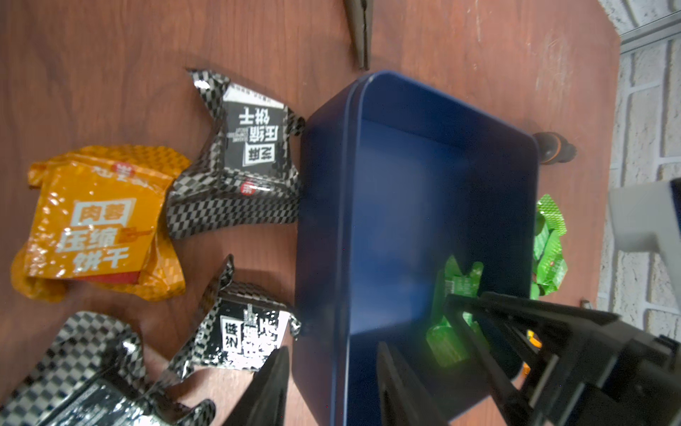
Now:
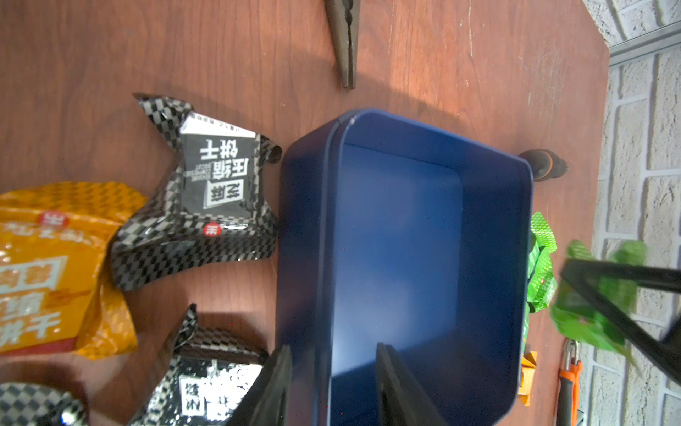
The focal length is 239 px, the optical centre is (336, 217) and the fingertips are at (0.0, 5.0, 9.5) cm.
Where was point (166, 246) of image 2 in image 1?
[208, 202]
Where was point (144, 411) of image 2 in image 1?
[189, 346]
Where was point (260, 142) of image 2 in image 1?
[287, 113]
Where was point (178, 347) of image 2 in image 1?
[220, 291]
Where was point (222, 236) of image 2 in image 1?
[254, 197]
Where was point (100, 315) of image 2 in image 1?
[156, 258]
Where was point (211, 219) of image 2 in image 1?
[248, 177]
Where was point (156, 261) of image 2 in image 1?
[200, 215]
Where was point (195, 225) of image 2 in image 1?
[234, 182]
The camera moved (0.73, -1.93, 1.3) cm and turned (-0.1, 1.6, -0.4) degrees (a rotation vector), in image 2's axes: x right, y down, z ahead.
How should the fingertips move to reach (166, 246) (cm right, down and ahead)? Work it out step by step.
Match in image 1: (208, 202)
Lens distortion: small
Without the rotation = (208, 202) rotated by (0.1, -1.6, 0.4) degrees = (199, 200)
Shift in y = 200 − 246 = -46 px
Pixels from centre = 200 − 217 = -17 px
Depth = (focal length × move down − pixels from centre × move ahead) / shift = (239 × (-1.93) − (-17) × 1.3) / (-46) = (-461.27 − (-22.1)) / (-46) = -439.17 / (-46) = 9.5 cm
Right of the camera = (x − centre x) × depth / focal length = (166 − 336) × 9.5 / 239 = -6.8 cm
Down from the camera = (y − centre y) × depth / focal length = (246 − 217) × 9.5 / 239 = 1.2 cm
Offset = (right, down, depth) − fingertips = (-6.8, 1.2, 9.5) − (0.0, 5.0, 9.5) = (-6.8, -3.8, 0.0) cm
Between the fingers? no
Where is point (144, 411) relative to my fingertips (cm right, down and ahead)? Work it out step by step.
Match in image 1: (189, 346)
Lens distortion: small
Without the rotation = (189, 346) rotated by (0.1, -1.6, 0.4) degrees = (179, 347)
Shift in y = 347 − 411 = -64 px
Pixels from centre = 347 − 217 = 130 px
Depth = (focal length × move down − pixels from centre × move ahead) / shift = (239 × (-1.93) − 130 × 1.3) / (-64) = (-461.27 − 169) / (-64) = -630.27 / (-64) = 9.8 cm
Right of the camera ≈ -8.0 cm
Down from the camera ≈ 7.5 cm
Offset = (right, down, depth) − fingertips = (-8.0, 7.5, 9.8) − (0.0, 5.0, 9.5) = (-8.0, 2.5, 0.3) cm
Between the fingers? no
